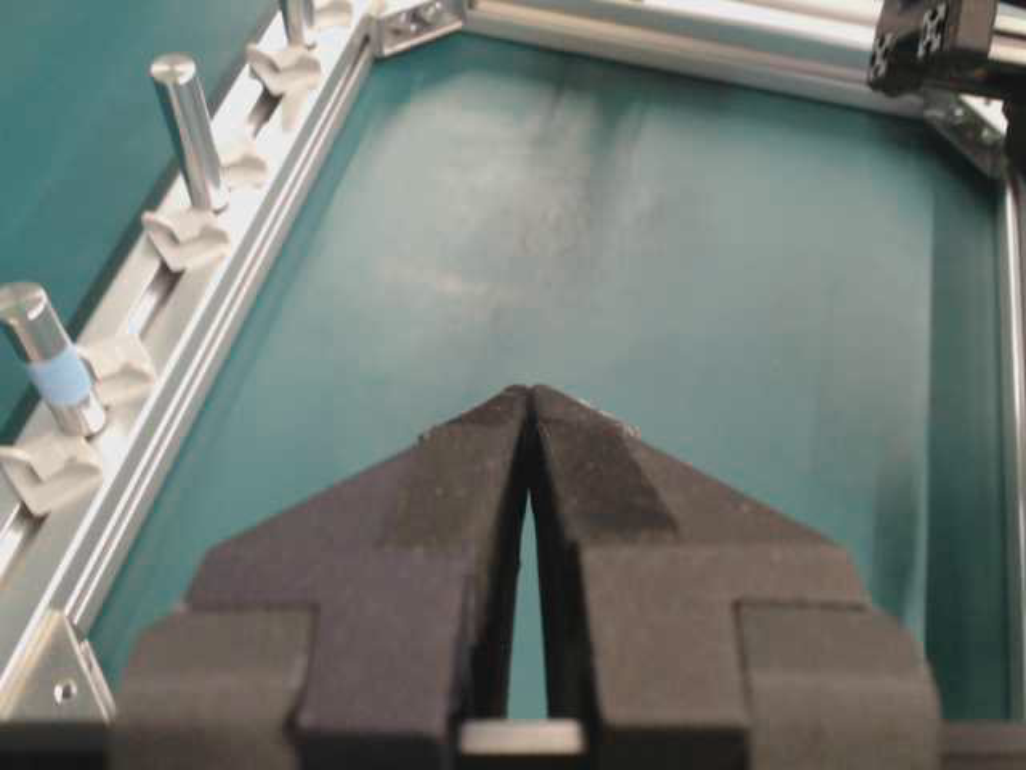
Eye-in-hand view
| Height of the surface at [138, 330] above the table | 2.1 cm |
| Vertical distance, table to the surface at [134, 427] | 2.4 cm |
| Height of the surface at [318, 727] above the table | 20.4 cm |
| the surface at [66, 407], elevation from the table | 4.2 cm |
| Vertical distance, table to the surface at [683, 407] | 0.0 cm |
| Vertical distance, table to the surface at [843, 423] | 0.0 cm |
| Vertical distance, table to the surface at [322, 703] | 20.4 cm |
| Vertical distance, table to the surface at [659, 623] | 20.2 cm |
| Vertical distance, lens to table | 26.2 cm |
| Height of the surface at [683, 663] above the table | 20.4 cm |
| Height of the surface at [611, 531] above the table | 19.5 cm |
